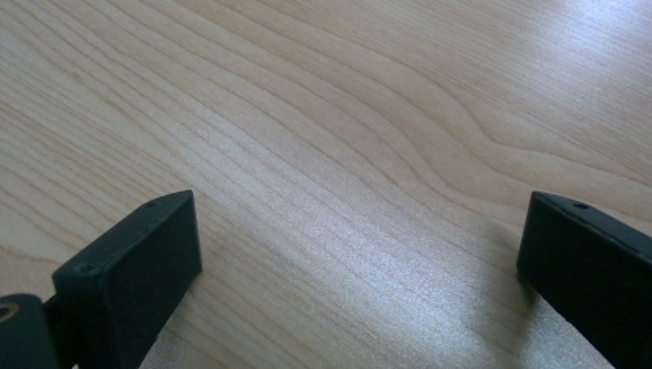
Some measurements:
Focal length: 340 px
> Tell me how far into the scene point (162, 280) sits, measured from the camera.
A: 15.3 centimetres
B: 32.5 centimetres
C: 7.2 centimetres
C
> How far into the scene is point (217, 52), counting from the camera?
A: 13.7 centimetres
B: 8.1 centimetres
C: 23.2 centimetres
A
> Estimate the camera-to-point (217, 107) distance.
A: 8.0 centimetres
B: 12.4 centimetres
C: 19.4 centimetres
B
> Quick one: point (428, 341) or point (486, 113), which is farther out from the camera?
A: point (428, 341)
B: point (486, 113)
B
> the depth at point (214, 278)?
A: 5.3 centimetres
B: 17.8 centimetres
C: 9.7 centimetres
C
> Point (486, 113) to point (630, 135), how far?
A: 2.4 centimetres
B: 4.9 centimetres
B
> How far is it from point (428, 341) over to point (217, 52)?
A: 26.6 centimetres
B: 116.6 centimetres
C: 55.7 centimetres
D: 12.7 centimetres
D
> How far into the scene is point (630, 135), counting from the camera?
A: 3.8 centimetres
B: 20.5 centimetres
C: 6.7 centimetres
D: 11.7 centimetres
D
